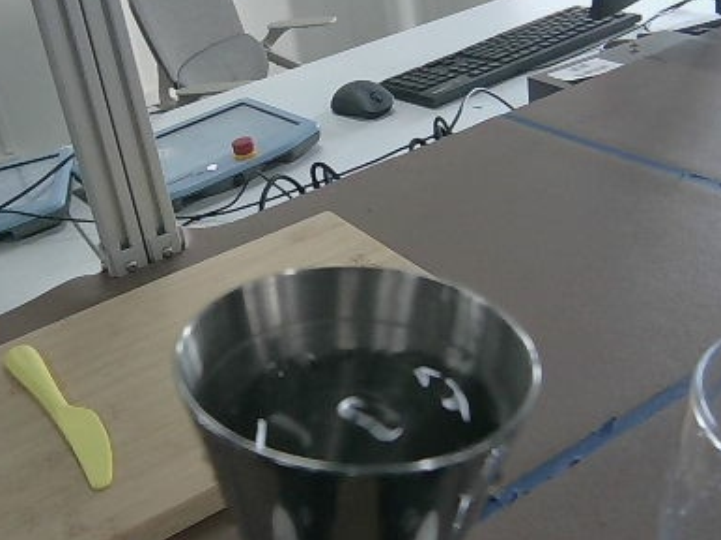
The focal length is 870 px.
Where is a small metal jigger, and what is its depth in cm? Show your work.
Position in the image: (350, 497)
Edges: (204, 442), (507, 442)
Apparent size = 507 - 204 = 303 px
Physical size: about 6.3 cm
Depth = focal length * physical size / apparent size = 870 * 6.3 / 303 = 18.1 cm
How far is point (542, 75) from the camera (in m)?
1.108
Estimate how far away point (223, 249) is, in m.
0.728
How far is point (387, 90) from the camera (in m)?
1.310
